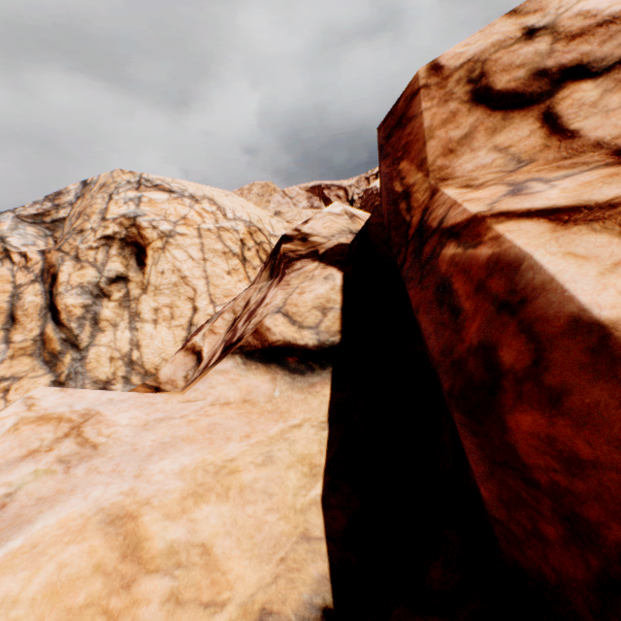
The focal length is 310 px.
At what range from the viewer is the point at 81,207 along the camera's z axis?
16141 millimetres

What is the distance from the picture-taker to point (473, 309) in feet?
7.13

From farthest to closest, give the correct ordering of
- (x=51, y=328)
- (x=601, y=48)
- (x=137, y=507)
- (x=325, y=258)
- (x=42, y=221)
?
(x=42, y=221)
(x=51, y=328)
(x=325, y=258)
(x=601, y=48)
(x=137, y=507)

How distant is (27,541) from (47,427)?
4.91 ft

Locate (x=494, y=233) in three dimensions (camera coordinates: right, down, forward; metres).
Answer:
(1.31, -0.55, 2.21)

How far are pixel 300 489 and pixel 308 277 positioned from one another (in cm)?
327

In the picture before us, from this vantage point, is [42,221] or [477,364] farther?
[42,221]

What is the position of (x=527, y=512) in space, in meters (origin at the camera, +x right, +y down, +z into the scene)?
(1.19, 1.11, 1.70)

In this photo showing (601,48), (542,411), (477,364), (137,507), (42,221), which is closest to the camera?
(542,411)

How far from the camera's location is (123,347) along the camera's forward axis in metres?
12.9

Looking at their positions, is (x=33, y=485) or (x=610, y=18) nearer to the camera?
(x=33, y=485)

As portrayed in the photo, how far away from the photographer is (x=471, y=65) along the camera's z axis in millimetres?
3936

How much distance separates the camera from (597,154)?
2.65m

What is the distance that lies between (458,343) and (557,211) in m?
1.09

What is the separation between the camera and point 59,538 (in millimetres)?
2533

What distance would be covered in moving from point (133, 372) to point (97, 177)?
12.0 m

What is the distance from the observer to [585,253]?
1.64 metres

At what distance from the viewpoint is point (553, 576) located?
1638 millimetres

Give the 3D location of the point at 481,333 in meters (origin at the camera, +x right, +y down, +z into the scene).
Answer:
(1.11, 0.15, 2.02)

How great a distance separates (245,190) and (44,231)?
65083mm

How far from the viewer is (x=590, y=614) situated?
1.53 m

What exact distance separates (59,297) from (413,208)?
14586 mm

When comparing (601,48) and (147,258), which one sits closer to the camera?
(601,48)
